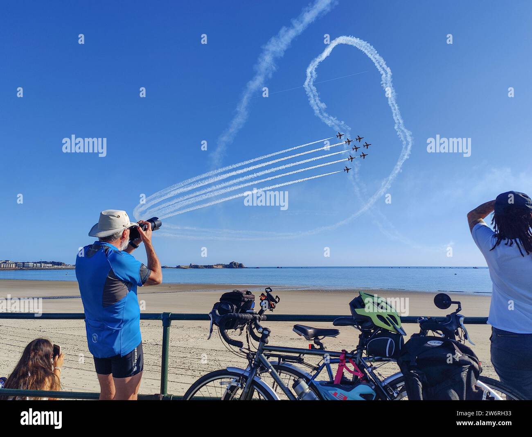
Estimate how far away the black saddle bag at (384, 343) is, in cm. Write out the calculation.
Opposite edges: (365, 345), (403, 345)
True size ≈ 28.3 cm
Size in the image = 403 - 365 = 38 px
Focal length ≈ 370 px
Depth = focal length * true size / size in the image = 370 * 28.3 / 38 = 275.6 cm
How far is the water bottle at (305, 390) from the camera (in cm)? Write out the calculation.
Opposite edges: (298, 379), (316, 400)
True size ≈ 22.0 cm
Size in the image = sqrt((316 - 298)^2 + (400 - 379)^2) = 28 px
Depth = focal length * true size / size in the image = 370 * 22.0 / 28 = 290.7 cm
